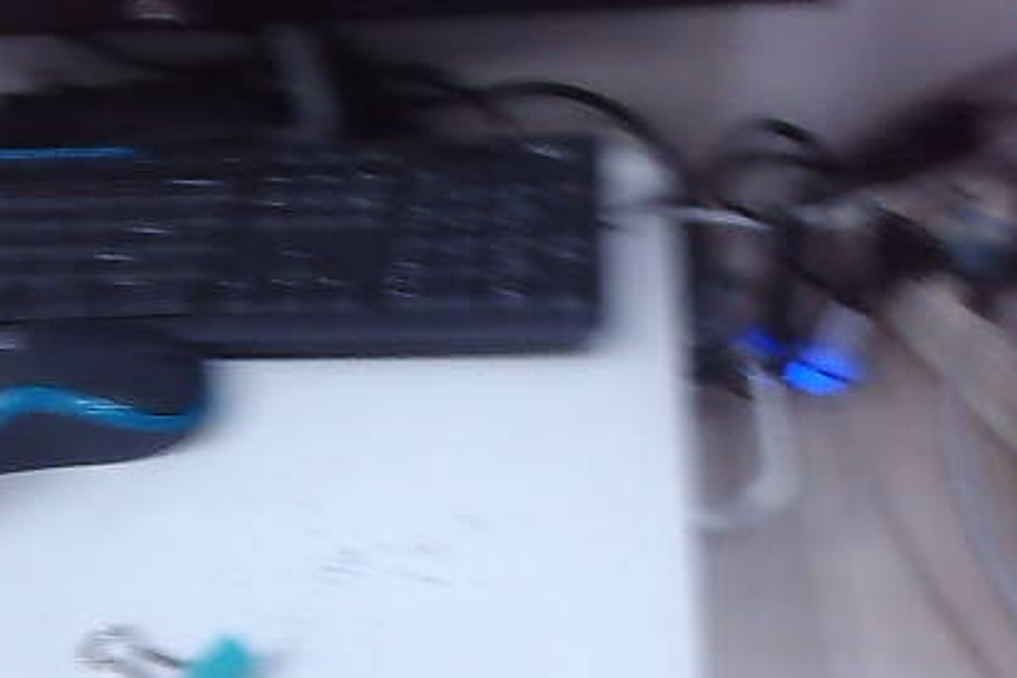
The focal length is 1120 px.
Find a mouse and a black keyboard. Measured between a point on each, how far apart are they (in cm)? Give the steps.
Mouse: pixel (55, 394), depth ~ 36.0 cm
Black keyboard: pixel (285, 246), depth ~ 44.5 cm
Difference in the image plane ~ 9.1 cm
Depth difference = 44.5 - 36.0 = 8.5 cm
Distance = sqrt(difference in the image plane**2 + depth difference**2) = sqrt(9.1**2 + 8.5**2) = 12.5 cm
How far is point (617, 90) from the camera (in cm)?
58.4
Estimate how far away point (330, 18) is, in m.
0.483
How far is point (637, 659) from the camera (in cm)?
28.9
